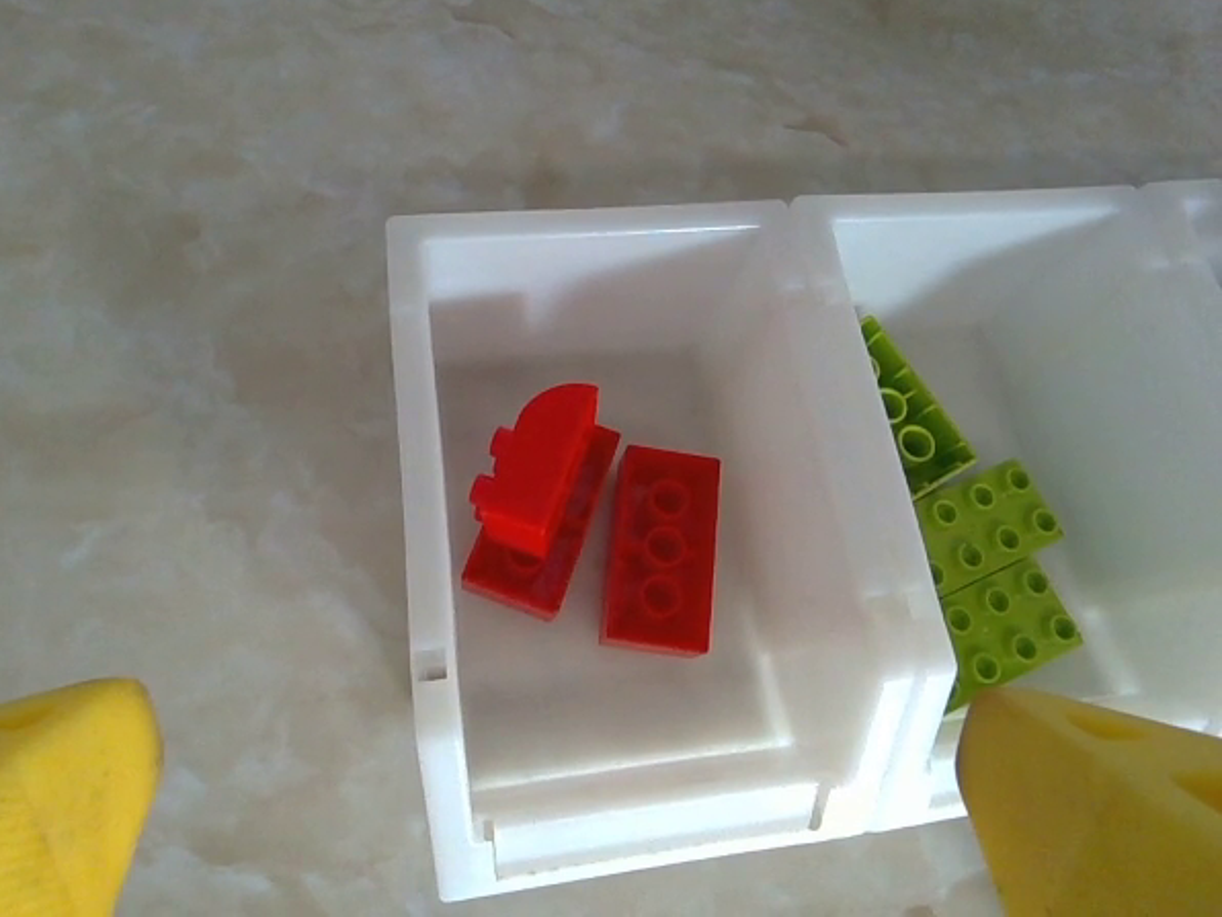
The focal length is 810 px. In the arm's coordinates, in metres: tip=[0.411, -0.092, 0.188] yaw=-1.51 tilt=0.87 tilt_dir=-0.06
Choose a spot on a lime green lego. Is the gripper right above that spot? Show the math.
Lime green lego: at (1009, 624)
Going straight down, the gripper lands at: (479, 761)
Gap right in the picture ≈ 0.170 m
Gap up in the picture ≈ 0.043 m
Picture right, in the arm's axes = (cos(yaw), sin(yaw)) = (cos(-1.51), sin(-1.51)) = (0.061, -0.998)
Picture up, in the arm's axes = (-sin(yaw), cos(yaw)) = (0.998, 0.061)
Move = gap right × picture right + gap up × picture up = 0.170 × (0.061, -0.998) + 0.043 × (0.998, 0.061) = (0.053, -0.167) m
New position = tip + move = (0.411, -0.092) + (0.053, -0.167) = (0.464, -0.259) m
Distance to move = √(0.053² + (-0.167)²) = 0.175 m
Lined up (within 0.02 m)? 0.175 ≥ 0.02, so no
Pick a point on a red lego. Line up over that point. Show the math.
Red lego: at (669, 491)
Going straight down, the gripper lands at: (479, 761)
Gap right in the picture ≈ 0.057 m
Gap up in the picture ≈ 0.083 m
Picture right, in the arm's axes = (cos(yaw), sin(yaw)) = (cos(-1.51), sin(-1.51)) = (0.061, -0.998)
Picture up, in the arm's axes = (-sin(yaw), cos(yaw)) = (0.998, 0.061)
Move = gap right × picture right + gap up × picture up = 0.057 × (0.061, -0.998) + 0.083 × (0.998, 0.061) = (0.086, -0.052) m
New position = tip + move = (0.411, -0.092) + (0.086, -0.052) = (0.497, -0.144) m
Distance to move = √(0.086² + (-0.052)²) = 0.100 m
Lined up before the move (within 0.02 m)? 0.100 ≥ 0.02, so no
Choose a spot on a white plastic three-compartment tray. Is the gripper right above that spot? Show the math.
White plastic three-compartment tray: at (1054, 316)
Going straight down, the gripper lands at: (479, 761)
Gap right in the picture ≈ 0.188 m
Gap up in the picture ≈ 0.142 m
Picture right, in the arm's axes = (cos(yaw), sin(yaw)) = (cos(-1.51), sin(-1.51)) = (0.061, -0.998)
Picture up, in the arm's axes = (-sin(yaw), cos(yaw)) = (0.998, 0.061)
Move = gap right × picture right + gap up × picture up = 0.188 × (0.061, -0.998) + 0.142 × (0.998, 0.061) = (0.153, -0.179) m
New position = tip + move = (0.411, -0.092) + (0.153, -0.179) = (0.564, -0.271) m
Distance to move = √(0.153² + (-0.179)²) = 0.235 m
Lined up (within 0.02 m)? 0.235 ≥ 0.02, so no
